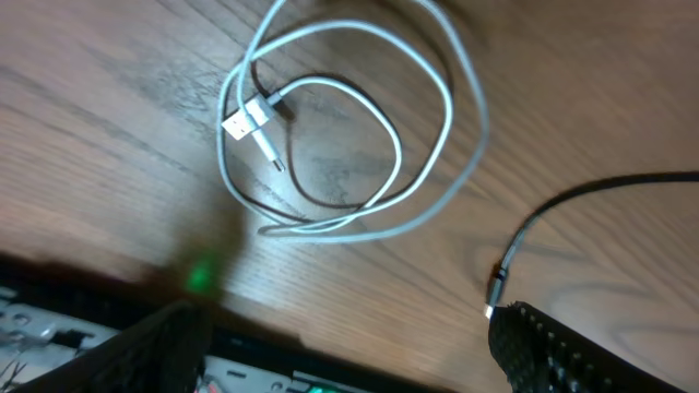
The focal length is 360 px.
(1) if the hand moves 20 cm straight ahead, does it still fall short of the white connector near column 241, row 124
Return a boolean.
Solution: false
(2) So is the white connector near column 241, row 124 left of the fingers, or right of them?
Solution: left
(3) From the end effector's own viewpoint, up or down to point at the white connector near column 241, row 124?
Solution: up
